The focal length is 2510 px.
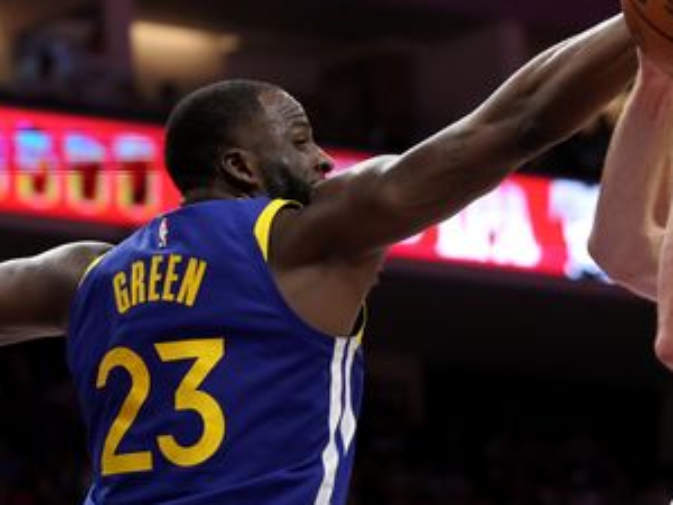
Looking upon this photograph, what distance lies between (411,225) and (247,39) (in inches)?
861

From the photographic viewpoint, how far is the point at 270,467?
16.7 feet

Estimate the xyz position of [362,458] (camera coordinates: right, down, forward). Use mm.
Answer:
(227, 1819, 22085)

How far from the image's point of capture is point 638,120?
4941 mm

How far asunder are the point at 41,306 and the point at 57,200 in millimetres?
13599

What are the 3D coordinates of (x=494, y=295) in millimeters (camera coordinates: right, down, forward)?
(1475, 397, 23367)

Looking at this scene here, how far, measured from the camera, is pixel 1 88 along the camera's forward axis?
19422 mm

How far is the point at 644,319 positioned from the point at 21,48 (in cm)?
659

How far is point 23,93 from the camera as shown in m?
19.4

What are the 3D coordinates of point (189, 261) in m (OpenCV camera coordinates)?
(-0.30, 0.02, 5.19)

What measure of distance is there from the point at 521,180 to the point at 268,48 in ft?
21.1

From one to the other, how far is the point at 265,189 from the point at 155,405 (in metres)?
0.56

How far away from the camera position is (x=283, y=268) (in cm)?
517

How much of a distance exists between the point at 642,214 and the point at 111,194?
47.0ft

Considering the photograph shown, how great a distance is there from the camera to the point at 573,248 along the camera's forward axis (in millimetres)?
21312

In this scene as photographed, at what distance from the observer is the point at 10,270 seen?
5.70 m

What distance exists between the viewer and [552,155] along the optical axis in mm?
22248

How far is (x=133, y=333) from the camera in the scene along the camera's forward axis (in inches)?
205
